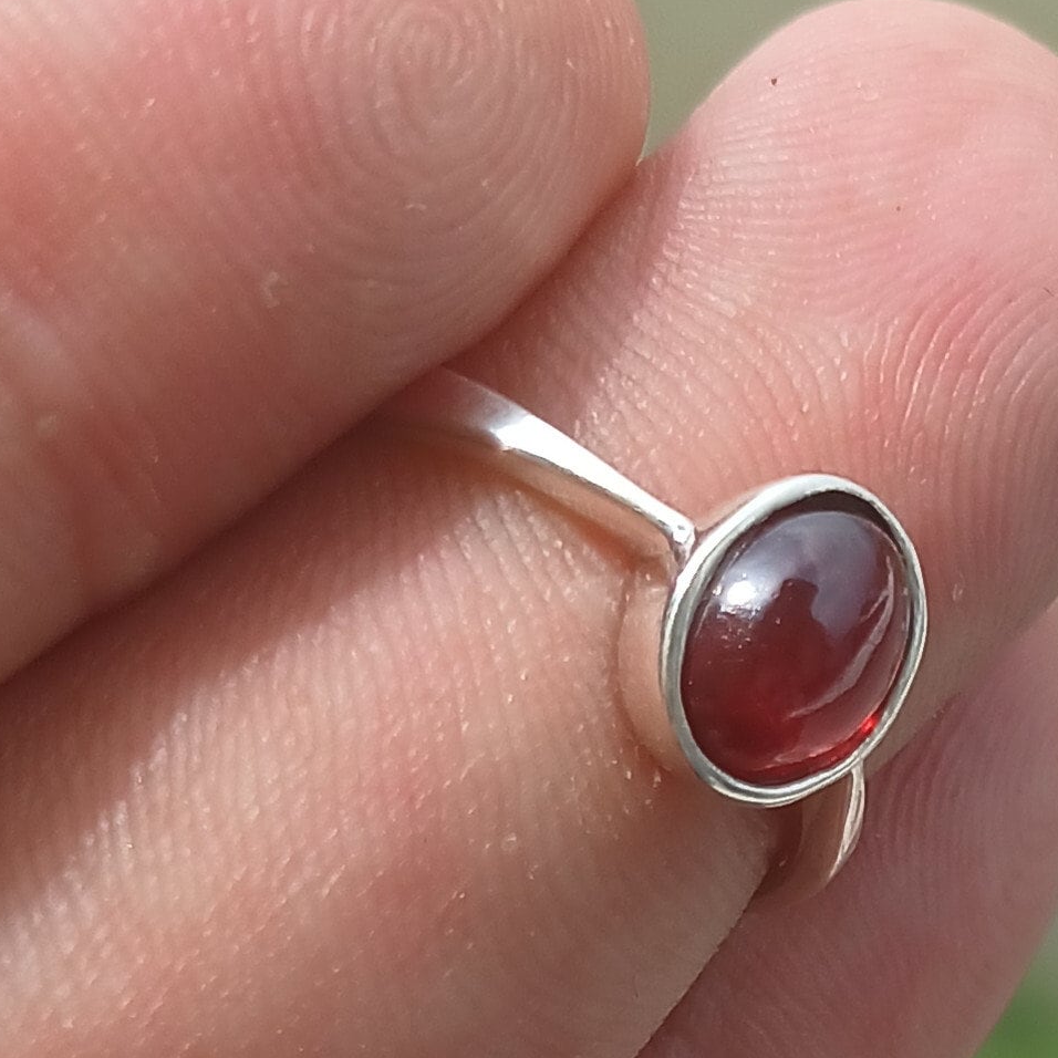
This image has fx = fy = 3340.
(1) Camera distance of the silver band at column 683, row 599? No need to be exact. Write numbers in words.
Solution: nine centimetres
